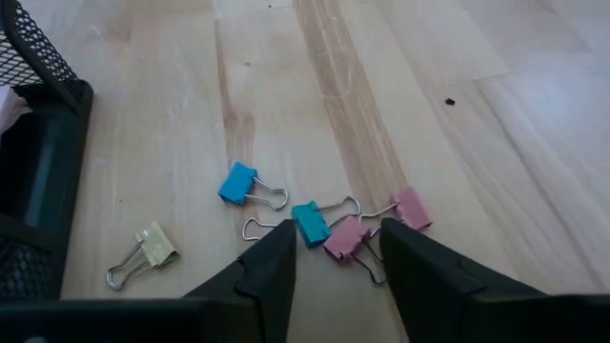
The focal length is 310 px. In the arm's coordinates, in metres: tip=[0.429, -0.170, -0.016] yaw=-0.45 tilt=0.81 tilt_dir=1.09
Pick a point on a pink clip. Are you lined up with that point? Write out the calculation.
Pink clip: at (344, 237)
Spot straight below the gripper: (336, 228)
Offset right in the picture: about 0.002 m
Offset up in the picture: about -0.006 m
Picture right, in the arm's axes = (cos(yaw), sin(yaw)) = (cos(-0.45), sin(-0.45)) = (0.900, -0.435)
Picture up, in the arm's axes = (-sin(yaw), cos(yaw)) = (0.435, 0.900)
Move = offset right * picture right + offset up * picture up = 0.002 * (0.900, -0.435) + (-0.006) * (0.435, 0.900) = (-0.001, -0.006) m
Goal = tip + move = (0.429, -0.170) + (-0.001, -0.006) = (0.428, -0.176) m
Length of the move = sqrt((-0.001)^2 + (-0.006)^2) = 0.006 m
Lined up (within 0.02 m)? 0.006 < 0.02, so yes
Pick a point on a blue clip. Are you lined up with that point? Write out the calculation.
Blue clip: at (238, 183)
Spot straight below the gripper: (336, 228)
Offset right in the picture: about -0.033 m
Offset up in the picture: about 0.014 m
Picture right, in the arm's axes = (cos(yaw), sin(yaw)) = (cos(-0.45), sin(-0.45)) = (0.900, -0.435)
Picture up, in the arm's axes = (-sin(yaw), cos(yaw)) = (0.435, 0.900)
Move = offset right * picture right + offset up * picture up = -0.033 * (0.900, -0.435) + 0.014 * (0.435, 0.900) = (-0.024, 0.027) m
Goal = tip + move = (0.429, -0.170) + (-0.024, 0.027) = (0.405, -0.143) m
Length of the move = sqrt((-0.024)^2 + 0.027^2) = 0.036 m
Lined up (within 0.02 m)? 0.036 >= 0.02, so no
